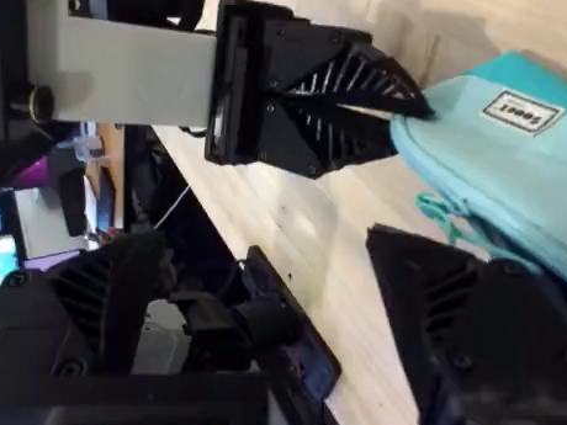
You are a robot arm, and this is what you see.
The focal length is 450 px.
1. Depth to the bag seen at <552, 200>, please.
Estimated at 191 mm.
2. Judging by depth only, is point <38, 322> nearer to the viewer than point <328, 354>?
yep
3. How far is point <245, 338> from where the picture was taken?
Estimated at 491 mm.
